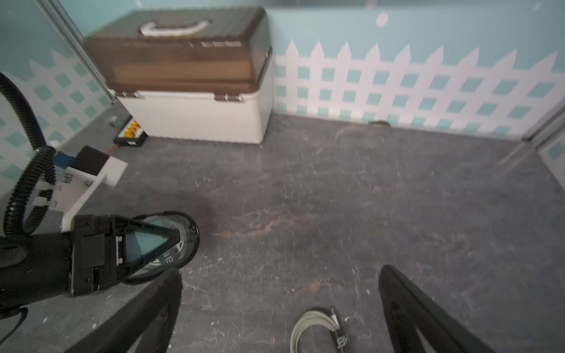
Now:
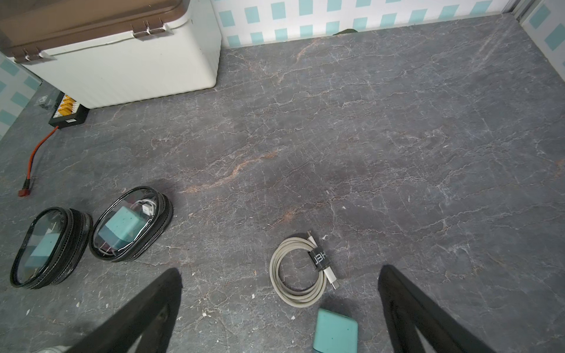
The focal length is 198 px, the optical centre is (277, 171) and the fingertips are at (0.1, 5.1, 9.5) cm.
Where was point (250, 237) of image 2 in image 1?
[274, 299]
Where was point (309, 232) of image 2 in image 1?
[333, 310]
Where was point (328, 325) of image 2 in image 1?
out of view
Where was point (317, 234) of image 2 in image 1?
[339, 313]
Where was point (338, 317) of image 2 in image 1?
out of view
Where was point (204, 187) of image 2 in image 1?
[237, 235]
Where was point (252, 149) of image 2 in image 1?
[286, 209]
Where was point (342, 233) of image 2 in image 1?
[365, 319]
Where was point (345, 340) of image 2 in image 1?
out of view
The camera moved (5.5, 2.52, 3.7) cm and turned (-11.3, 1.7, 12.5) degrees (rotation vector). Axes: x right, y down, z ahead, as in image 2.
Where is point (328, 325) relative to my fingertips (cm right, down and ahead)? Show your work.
In image 1: out of view, so can't triangulate
Depth ≈ 20.5 cm
Right of the camera ≈ 5.3 cm
Down from the camera ≈ 15.0 cm
From the fingertips = (right, down, depth) − fingertips = (5.3, 15.0, 20.5) − (0.1, 5.1, 9.5) = (5.2, 9.9, 11.0) cm
Between the fingers? no
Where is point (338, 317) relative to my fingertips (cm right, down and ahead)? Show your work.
In image 1: out of view, so can't triangulate
Depth ≈ 20.7 cm
Right of the camera ≈ 6.4 cm
Down from the camera ≈ 14.3 cm
From the fingertips = (right, down, depth) − fingertips = (6.4, 14.3, 20.7) − (0.1, 5.1, 9.5) = (6.3, 9.2, 11.2) cm
Between the fingers? no
